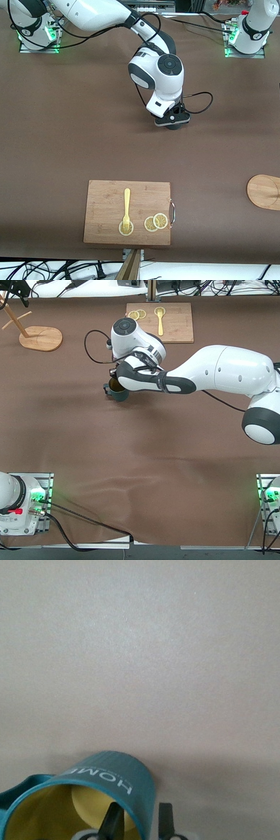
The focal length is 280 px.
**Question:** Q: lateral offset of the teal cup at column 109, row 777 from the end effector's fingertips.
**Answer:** 2.0 cm to the left

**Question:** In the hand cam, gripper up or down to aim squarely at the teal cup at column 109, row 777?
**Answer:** up

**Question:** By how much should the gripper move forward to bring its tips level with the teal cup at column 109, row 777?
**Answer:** 0.7 cm

